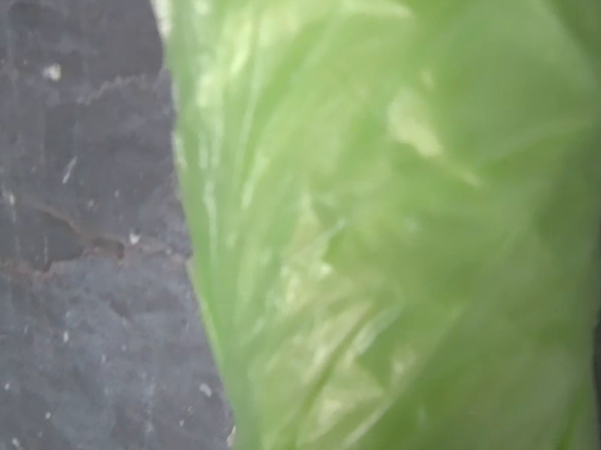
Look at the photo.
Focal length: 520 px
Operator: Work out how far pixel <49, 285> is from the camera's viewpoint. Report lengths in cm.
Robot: 15.4 cm
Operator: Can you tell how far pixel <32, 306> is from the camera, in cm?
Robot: 15.9 cm
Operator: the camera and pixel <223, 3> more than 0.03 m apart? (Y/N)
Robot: Y
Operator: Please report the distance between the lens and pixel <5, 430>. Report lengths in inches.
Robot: 7.0 in
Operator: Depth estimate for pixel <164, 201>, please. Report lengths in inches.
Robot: 5.1 in
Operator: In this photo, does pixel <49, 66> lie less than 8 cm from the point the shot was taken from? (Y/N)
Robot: N
